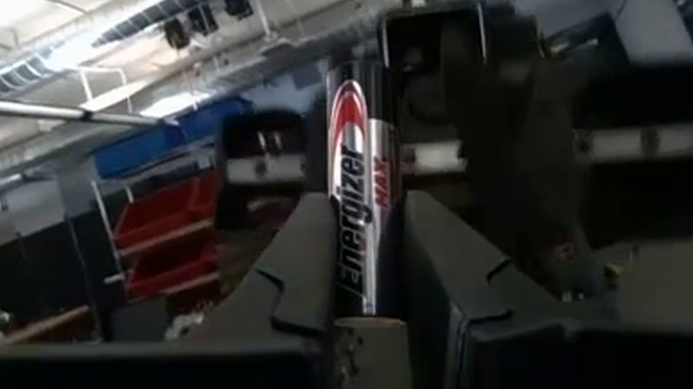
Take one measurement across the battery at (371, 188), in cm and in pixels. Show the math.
Physical span: about 1.3 cm
Opposite edges: (329, 188), (401, 188)
Apparent span = 401 - 329 = 72 px
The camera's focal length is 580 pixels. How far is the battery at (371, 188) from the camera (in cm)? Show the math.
Depth = focal length * physical span / apparent span = 580 * 1.3 / 72 = 10.5 cm
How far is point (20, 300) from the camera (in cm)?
411.3
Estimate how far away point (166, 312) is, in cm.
264.9
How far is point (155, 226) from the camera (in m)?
3.610
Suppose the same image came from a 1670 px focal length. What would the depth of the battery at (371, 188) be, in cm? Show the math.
Depth = focal length * physical span / apparent span = 1670 * 1.3 / 72 = 30.2 cm
